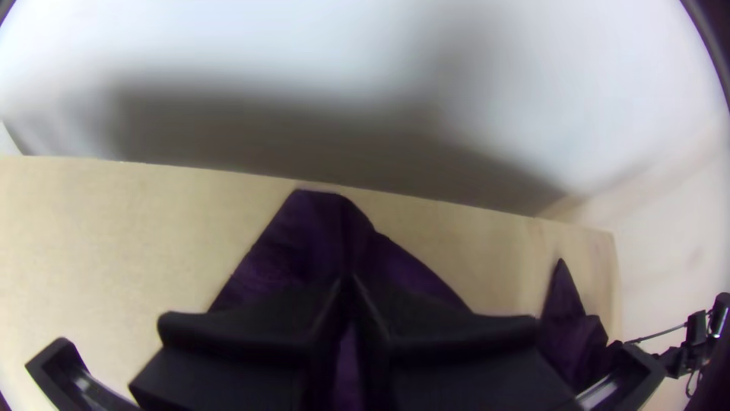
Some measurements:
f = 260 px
Which is farther out, the spot at pixel [350, 189] or the spot at pixel [388, 49]? Use a full sentence. Depth comparison of the spot at pixel [350, 189] and the spot at pixel [388, 49]: the farther is the spot at pixel [388, 49].
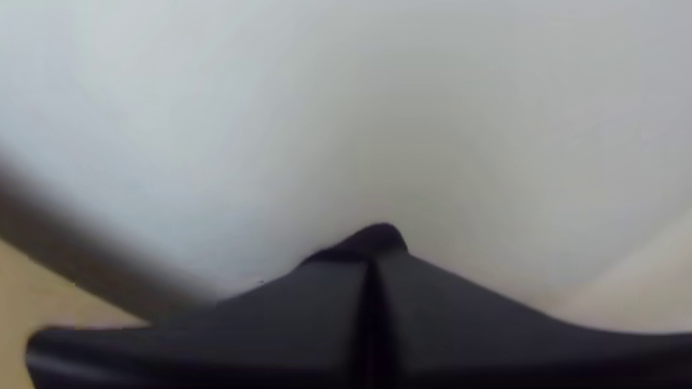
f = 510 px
Which is farther out, the spot at pixel [576, 296] or the spot at pixel [81, 360]? Use a full sentence. Depth comparison of the spot at pixel [576, 296] and the spot at pixel [81, 360]: the farther is the spot at pixel [576, 296].
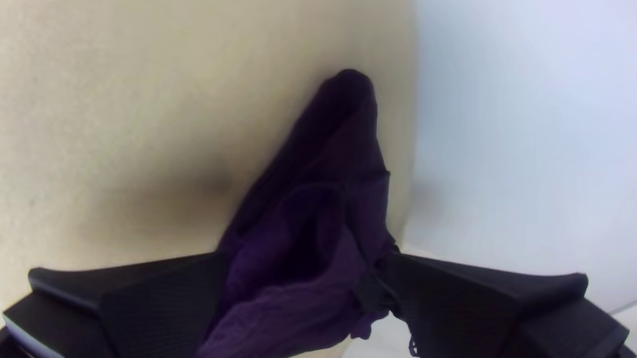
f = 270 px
Which is farther out, the spot at pixel [425, 16] or the spot at pixel [322, 98]? Use a full sentence. Depth comparison of the spot at pixel [425, 16] and the spot at pixel [322, 98]: the farther is the spot at pixel [425, 16].
